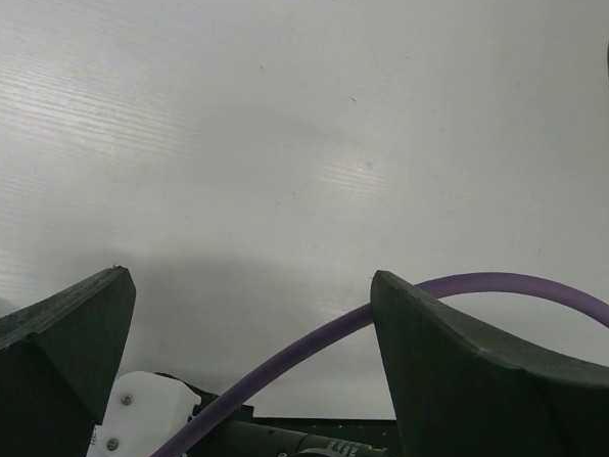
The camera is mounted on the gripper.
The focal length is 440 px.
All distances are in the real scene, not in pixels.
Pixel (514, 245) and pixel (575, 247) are 10.9 cm apart.
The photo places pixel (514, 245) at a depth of 52.5 cm.
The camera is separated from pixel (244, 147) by 36.5 cm.
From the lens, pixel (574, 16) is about 52.4 cm away.
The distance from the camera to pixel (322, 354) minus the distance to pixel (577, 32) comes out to -10.5 cm.
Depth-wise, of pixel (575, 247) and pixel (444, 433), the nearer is pixel (444, 433).
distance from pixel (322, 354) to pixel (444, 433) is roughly 34.4 cm
